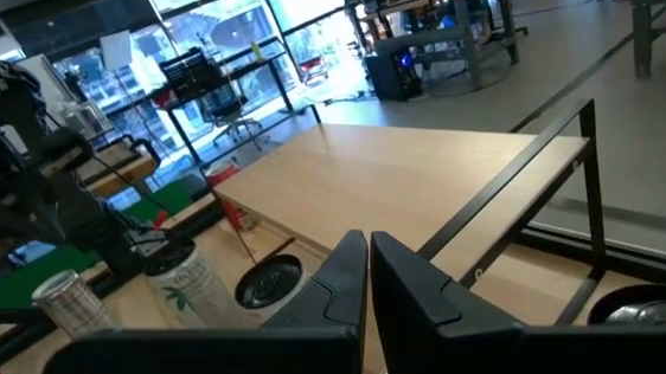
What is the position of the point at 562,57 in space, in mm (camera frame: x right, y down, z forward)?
(1886, -1067, 3101)

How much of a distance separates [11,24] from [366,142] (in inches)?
159.54

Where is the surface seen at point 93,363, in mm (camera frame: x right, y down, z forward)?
(-21, 16, 34)

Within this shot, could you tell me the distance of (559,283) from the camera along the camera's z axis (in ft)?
1.17

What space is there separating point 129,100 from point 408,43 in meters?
2.63

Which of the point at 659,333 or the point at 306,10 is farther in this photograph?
the point at 306,10

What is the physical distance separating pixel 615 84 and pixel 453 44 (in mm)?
1549

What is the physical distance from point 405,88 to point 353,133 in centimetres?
333.4

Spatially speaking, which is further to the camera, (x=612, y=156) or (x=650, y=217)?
(x=612, y=156)

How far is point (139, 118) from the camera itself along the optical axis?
11.819 feet

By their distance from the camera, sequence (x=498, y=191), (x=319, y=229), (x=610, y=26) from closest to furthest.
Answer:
(x=498, y=191) < (x=319, y=229) < (x=610, y=26)

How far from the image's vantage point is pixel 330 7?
4.52 m

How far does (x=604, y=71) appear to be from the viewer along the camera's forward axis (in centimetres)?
261.8

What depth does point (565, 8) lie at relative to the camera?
4.31 meters

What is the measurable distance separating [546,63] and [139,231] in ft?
11.09

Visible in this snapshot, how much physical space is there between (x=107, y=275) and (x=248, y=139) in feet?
10.47

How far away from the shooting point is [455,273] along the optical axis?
0.24 m

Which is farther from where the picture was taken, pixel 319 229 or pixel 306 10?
pixel 306 10

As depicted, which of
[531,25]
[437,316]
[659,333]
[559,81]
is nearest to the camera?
[659,333]

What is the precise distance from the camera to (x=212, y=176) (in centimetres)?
64.0

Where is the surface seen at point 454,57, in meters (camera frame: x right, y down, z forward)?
(1.110, -1.185, 3.476)

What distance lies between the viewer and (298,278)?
275mm

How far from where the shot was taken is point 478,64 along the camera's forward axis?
3.28 m
